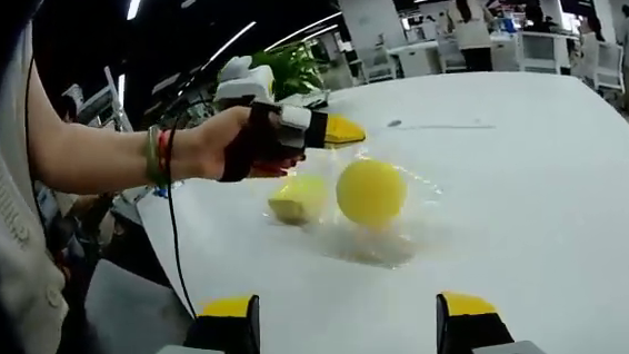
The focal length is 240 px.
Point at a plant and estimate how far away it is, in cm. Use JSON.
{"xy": [290, 71], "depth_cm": 73.6}
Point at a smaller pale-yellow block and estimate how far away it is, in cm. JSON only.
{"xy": [298, 198], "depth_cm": 36.8}
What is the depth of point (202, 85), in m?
4.985
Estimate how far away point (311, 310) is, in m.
0.243
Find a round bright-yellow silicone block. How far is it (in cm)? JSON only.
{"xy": [370, 190], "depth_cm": 26.3}
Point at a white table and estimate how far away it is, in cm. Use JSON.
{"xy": [545, 187], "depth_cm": 24.9}
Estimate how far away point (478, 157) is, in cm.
36.0
